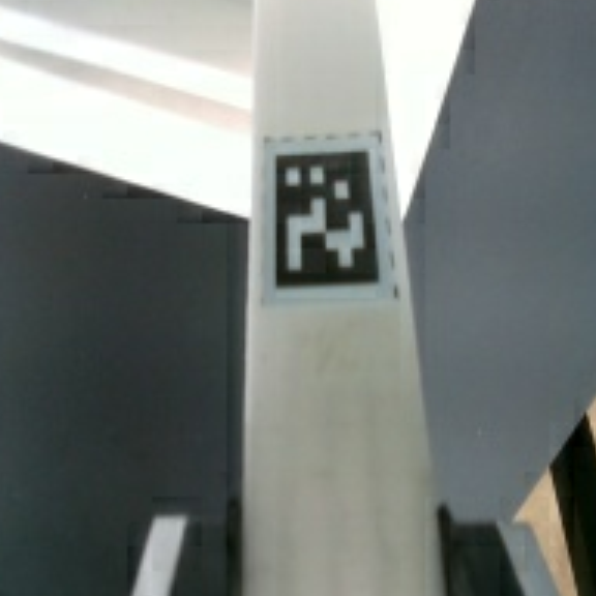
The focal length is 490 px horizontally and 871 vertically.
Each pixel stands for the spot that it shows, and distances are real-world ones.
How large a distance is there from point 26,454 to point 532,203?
0.961ft

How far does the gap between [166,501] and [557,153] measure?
25.7 cm

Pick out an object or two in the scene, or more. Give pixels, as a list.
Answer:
- leg [333, 324]

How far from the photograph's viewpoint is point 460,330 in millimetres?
257

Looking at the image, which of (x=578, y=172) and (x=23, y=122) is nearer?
(x=23, y=122)

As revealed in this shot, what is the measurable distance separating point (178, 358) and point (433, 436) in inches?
6.04

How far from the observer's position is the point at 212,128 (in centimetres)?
16.5

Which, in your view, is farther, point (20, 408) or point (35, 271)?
point (20, 408)

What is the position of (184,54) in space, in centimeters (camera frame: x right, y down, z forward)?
(-3.6, -4.4, 15.8)

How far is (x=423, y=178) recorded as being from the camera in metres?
0.213

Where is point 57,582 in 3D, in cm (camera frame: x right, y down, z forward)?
(-18.3, 12.2, 37.8)

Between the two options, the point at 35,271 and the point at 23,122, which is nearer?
the point at 23,122

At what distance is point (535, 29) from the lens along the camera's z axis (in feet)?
0.600

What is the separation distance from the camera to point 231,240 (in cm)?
22.7

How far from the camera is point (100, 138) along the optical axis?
0.166m

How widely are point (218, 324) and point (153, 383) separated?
0.048m

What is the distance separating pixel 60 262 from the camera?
0.232 meters

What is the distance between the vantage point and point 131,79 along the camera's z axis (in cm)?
15.9
